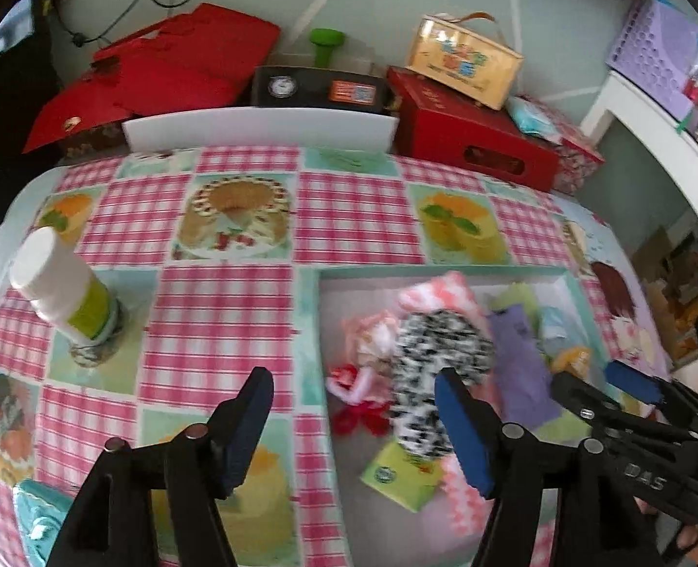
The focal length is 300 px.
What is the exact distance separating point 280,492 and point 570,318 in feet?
1.099

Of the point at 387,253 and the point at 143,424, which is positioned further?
the point at 387,253

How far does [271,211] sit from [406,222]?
0.450 feet

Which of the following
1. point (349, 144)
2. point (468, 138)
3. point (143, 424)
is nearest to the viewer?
point (143, 424)

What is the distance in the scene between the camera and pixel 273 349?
21.3 centimetres

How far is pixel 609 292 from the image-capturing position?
31.7cm

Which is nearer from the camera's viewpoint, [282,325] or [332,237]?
[282,325]

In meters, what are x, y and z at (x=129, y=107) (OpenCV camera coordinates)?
(-0.325, -0.265, 0.295)

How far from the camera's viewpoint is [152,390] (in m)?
0.177

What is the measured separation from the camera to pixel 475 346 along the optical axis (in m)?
0.150

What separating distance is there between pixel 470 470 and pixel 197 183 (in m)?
0.338

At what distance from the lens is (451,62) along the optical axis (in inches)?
16.62

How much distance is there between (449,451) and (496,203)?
0.319m

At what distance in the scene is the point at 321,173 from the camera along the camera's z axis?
0.317m

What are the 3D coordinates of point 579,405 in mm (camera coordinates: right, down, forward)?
(123, 64, 114)

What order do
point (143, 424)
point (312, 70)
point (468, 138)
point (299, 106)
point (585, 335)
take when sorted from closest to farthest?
point (143, 424), point (585, 335), point (312, 70), point (299, 106), point (468, 138)

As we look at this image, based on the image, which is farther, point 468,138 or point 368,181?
point 468,138

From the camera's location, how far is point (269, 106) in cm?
33.3

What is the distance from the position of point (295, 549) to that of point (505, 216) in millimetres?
411

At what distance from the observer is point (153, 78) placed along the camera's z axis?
10.55 inches

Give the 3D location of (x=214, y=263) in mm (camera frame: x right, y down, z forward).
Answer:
(-117, -18, 242)

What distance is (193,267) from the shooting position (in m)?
0.236

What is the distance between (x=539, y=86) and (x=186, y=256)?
85.1 cm
